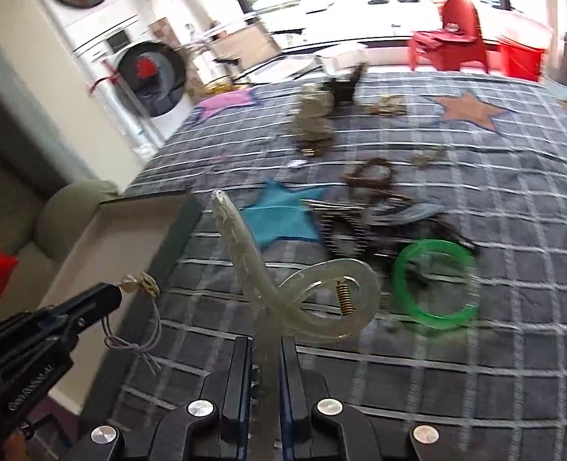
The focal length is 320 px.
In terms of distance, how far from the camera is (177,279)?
334mm

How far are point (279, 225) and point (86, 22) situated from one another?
5.915 feet

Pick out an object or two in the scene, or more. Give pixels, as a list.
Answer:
- tie (139,323)
- green bangle (434,285)
- beaded bracelet (368,174)
- grey checked rug (527,405)
- clear curved hair clip (301,298)

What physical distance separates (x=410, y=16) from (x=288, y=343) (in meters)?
2.305

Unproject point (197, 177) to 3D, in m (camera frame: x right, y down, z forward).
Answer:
(-0.129, -0.082, 0.464)

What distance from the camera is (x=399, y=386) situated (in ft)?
0.647

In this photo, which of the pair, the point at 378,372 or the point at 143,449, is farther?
the point at 378,372

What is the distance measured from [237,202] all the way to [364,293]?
0.282 m

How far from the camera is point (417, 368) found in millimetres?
201

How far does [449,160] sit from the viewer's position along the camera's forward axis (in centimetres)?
33.5

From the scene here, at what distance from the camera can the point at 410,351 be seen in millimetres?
212

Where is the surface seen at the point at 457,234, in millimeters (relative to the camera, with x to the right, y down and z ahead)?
(160, 0, 260)

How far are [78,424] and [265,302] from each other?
289 mm

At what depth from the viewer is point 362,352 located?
22.4 centimetres

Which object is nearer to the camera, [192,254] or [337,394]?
[337,394]

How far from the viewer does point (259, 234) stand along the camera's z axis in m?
0.341

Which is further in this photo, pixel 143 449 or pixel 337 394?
pixel 337 394

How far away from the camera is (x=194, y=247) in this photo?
36.2 cm
